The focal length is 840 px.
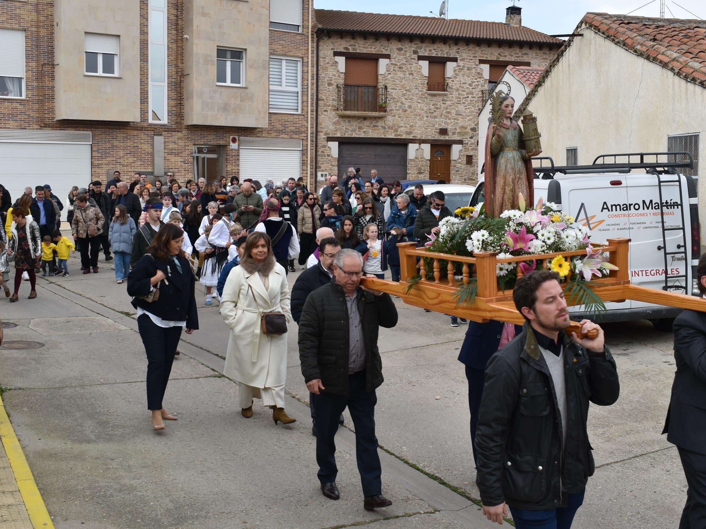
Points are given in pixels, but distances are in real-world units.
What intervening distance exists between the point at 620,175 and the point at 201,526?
724 centimetres

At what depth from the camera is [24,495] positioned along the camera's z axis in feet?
19.3

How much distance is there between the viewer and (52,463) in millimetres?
6636

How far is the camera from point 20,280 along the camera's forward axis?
46.9 ft

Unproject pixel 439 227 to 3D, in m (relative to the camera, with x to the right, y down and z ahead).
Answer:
(0.60, -0.26, 5.85)

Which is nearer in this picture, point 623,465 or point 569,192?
point 623,465

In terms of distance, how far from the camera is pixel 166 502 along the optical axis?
5.95m

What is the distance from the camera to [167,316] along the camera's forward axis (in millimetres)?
7474

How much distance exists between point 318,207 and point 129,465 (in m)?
11.9

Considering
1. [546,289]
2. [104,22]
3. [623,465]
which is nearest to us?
[546,289]

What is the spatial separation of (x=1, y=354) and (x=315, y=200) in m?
8.85

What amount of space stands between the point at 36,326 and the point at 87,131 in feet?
58.5

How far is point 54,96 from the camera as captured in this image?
27.8 m

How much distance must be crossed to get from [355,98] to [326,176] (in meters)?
3.37

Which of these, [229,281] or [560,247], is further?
[229,281]

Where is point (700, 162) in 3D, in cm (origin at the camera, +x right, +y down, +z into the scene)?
(580, -171, 1405)

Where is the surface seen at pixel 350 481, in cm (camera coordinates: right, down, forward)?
(-2, 168, 654)

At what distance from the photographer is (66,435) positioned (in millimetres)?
7343

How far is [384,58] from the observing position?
33178 millimetres

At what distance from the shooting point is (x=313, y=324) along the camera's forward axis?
19.4 feet

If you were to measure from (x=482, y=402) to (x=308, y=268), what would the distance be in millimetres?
4106

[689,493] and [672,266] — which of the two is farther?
[672,266]

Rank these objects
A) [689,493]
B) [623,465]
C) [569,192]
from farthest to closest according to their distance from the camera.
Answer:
[569,192], [623,465], [689,493]
